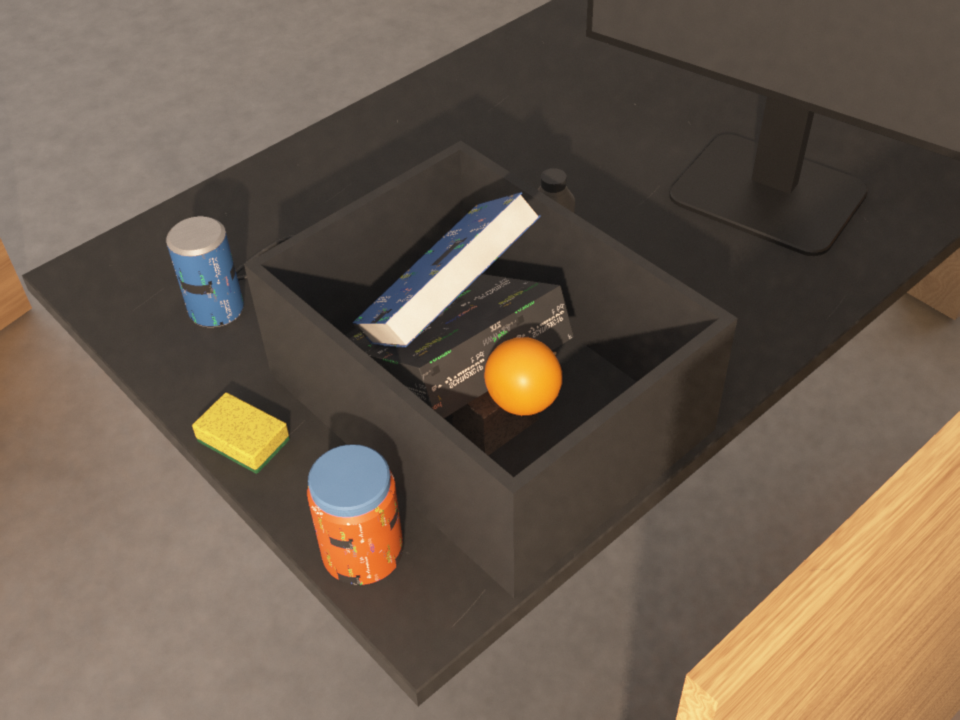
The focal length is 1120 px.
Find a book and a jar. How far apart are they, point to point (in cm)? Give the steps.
Book: pixel (445, 271), depth ≈ 105.4 cm
Jar: pixel (355, 514), depth ≈ 100.4 cm
Difference across the image ≈ 23.5 cm
Depth difference = 105.4 - 100.4 = 5.0 cm
Distance = √(difference across the image² + depth difference²) = √(23.5² + 5.0²) = 24.0 cm
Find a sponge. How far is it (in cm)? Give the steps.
Location: (241, 432)
Edge pixels: (205, 412), (277, 451)
Size in pixels = √((277 - 205)² + (451 - 412)²) = 82 px
Real size ≈ 9.1 cm
Distance = focal length × real size / size in pixels = 1120 × 9.1 / 82 = 124.3 cm
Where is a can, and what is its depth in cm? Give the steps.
Location: (205, 271)
Edge pixels: (191, 218), (219, 326)
Size in pixels = √((219 - 191)² + (326 - 218)²) = 112 px
Real size ≈ 13.1 cm
Distance = focal length × real size / size in pixels = 1120 × 13.1 / 112 = 131.0 cm
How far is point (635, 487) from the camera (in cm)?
113.8
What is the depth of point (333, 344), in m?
1.08
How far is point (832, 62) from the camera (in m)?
1.29
